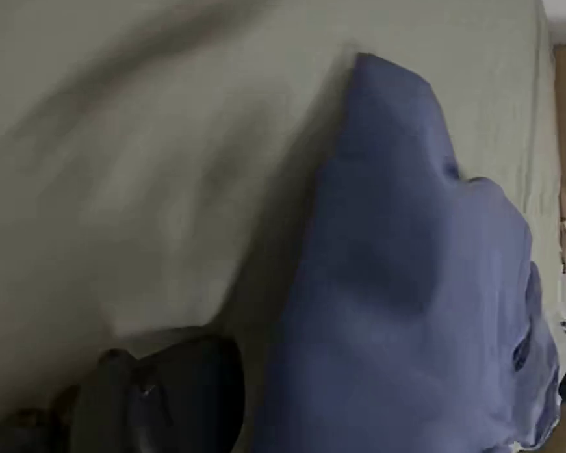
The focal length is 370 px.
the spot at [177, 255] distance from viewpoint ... 0.097 meters
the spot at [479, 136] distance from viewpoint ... 0.237 meters
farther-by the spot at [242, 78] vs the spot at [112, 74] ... 0.023 meters
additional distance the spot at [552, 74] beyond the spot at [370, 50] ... 0.571 meters
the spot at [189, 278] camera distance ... 0.099 meters
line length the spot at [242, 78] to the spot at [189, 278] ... 0.056 meters
